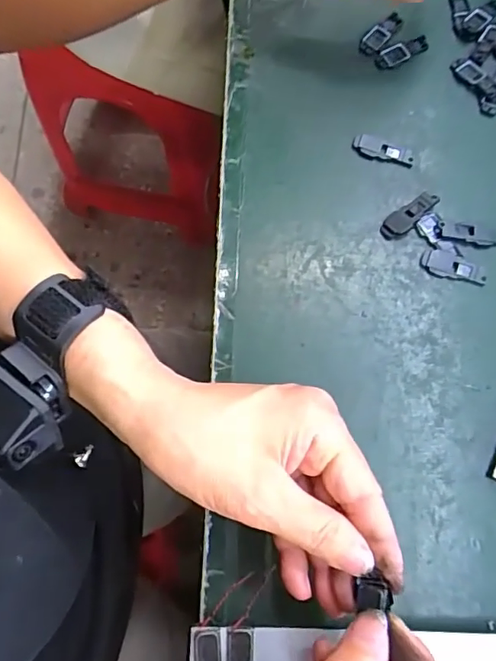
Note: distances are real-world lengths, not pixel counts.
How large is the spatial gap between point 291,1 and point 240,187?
151mm

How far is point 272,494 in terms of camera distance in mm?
219

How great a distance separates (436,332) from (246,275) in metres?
0.12

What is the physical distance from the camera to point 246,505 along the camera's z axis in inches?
8.53

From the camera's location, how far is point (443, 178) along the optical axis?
1.130 ft

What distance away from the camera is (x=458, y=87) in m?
0.36

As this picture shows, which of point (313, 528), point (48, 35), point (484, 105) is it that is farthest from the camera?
point (48, 35)

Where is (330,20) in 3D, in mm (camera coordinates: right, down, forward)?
(59, -219, 373)

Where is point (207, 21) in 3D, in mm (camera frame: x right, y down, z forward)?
(-44, -340, 582)

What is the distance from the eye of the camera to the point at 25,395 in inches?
9.71

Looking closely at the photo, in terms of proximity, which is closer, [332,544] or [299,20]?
[332,544]

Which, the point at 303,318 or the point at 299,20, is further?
the point at 299,20

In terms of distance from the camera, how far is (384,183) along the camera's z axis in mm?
345

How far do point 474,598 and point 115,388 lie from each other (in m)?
0.22

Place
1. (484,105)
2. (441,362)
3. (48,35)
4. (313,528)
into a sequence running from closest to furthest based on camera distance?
1. (313,528)
2. (441,362)
3. (484,105)
4. (48,35)

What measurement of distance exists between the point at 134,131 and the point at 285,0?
818mm

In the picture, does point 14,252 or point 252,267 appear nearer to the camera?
point 14,252

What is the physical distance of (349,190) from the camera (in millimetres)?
345

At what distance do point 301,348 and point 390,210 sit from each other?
0.11 meters

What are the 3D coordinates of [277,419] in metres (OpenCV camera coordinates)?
(0.013, 0.038, 0.226)

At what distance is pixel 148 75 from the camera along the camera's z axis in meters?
0.67

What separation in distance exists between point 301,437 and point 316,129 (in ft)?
0.73

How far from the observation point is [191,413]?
22.5cm
